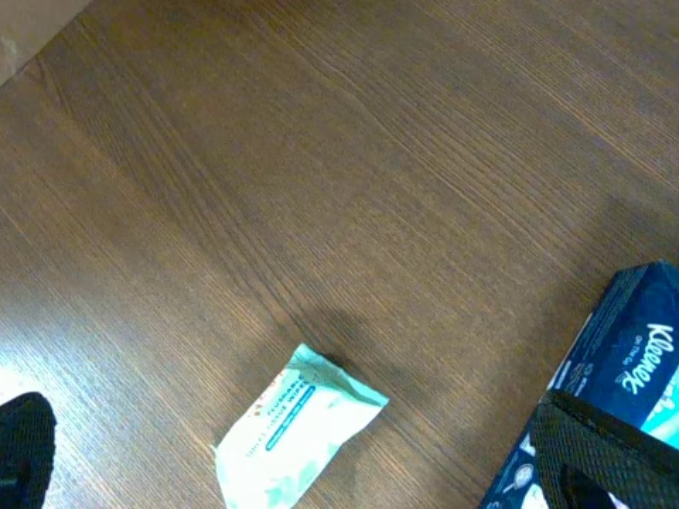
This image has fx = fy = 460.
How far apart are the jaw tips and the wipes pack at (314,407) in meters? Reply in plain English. The wipes pack at (314,407) is located 0.202 m from the end effector's fingertips.
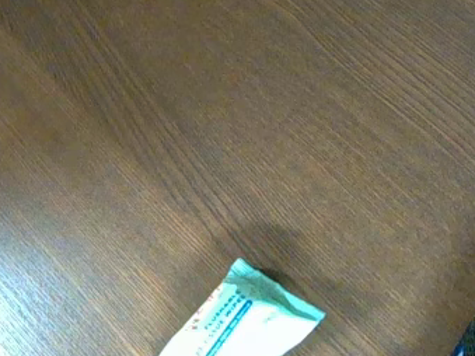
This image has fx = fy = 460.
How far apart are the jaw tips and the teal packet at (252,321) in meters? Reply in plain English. The teal packet at (252,321) is located 0.203 m from the end effector's fingertips.
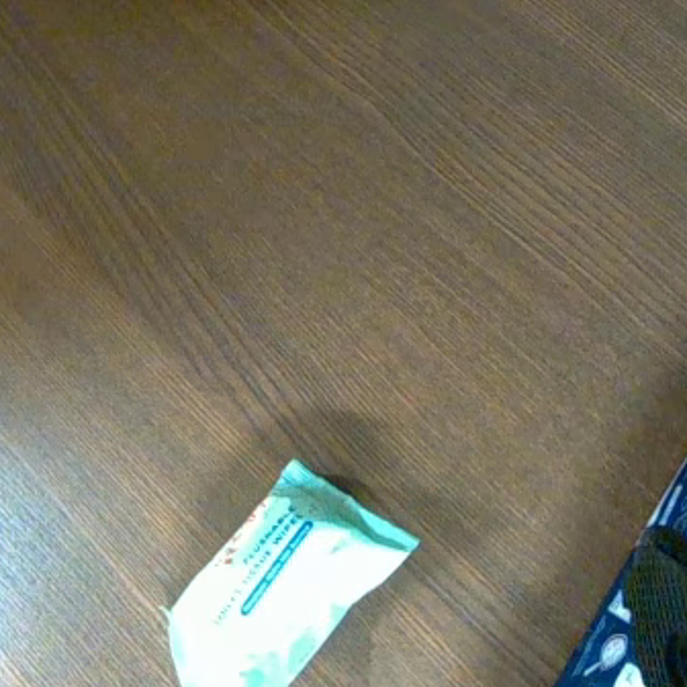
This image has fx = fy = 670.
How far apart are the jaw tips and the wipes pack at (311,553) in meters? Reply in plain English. The wipes pack at (311,553) is located 0.202 m from the end effector's fingertips.
